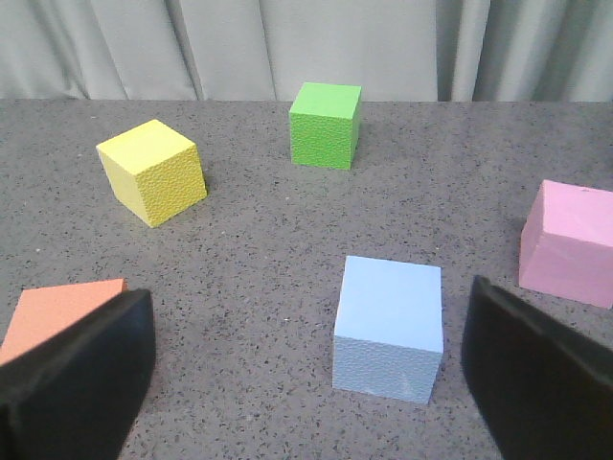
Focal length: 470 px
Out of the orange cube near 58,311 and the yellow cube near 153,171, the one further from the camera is the yellow cube.
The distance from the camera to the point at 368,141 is fifty-one centimetres.
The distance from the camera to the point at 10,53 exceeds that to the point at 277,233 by fifteen centimetres.
